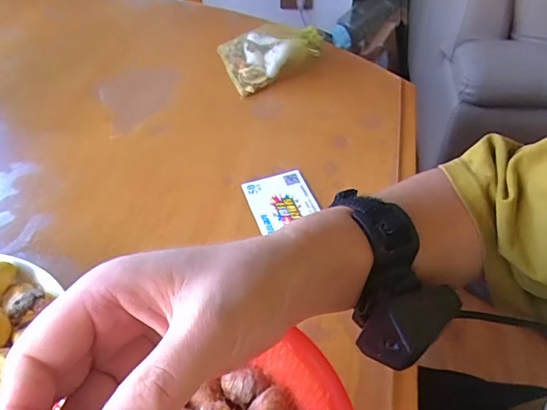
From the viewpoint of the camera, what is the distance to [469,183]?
307mm

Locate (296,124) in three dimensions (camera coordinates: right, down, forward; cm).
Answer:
(2.3, -8.3, 46.2)

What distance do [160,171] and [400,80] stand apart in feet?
0.94

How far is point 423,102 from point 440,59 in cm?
17.5

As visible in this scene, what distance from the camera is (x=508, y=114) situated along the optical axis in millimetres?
916

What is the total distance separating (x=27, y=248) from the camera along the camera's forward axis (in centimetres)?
35.8

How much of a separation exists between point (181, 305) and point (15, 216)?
0.28 m

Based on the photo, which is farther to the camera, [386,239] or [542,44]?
[542,44]

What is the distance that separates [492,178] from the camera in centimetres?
30.5

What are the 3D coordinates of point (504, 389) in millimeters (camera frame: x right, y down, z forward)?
(266, 213, 518)

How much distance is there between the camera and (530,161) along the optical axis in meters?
0.29

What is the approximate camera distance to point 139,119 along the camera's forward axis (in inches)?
18.10

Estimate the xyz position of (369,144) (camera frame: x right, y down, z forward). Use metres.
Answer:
(0.094, -0.059, 0.441)

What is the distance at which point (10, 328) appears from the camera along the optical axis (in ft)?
0.89

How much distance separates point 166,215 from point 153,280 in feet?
0.69

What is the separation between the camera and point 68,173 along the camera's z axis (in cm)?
41.0

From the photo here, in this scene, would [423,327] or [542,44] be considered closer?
[423,327]

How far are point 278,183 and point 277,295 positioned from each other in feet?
0.71

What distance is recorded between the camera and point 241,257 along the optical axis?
193mm

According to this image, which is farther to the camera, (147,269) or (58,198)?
(58,198)

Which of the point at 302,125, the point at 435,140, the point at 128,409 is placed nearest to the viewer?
the point at 128,409

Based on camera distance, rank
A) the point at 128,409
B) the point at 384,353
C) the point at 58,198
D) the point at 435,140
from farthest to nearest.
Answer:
the point at 435,140 → the point at 58,198 → the point at 384,353 → the point at 128,409

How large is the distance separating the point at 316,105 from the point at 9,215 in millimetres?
307
